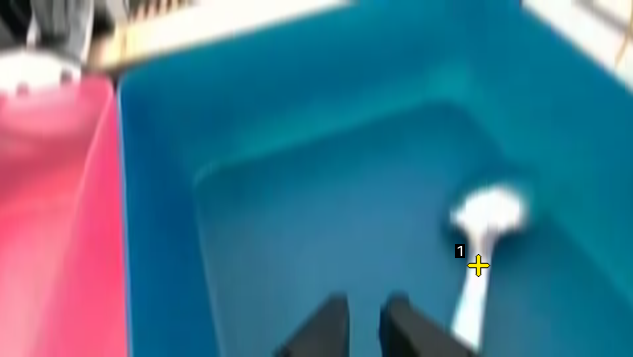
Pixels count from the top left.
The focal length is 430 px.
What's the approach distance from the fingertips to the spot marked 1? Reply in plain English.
Approximately 7.6 cm.
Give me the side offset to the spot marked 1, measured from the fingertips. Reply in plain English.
Around 5.9 cm right.
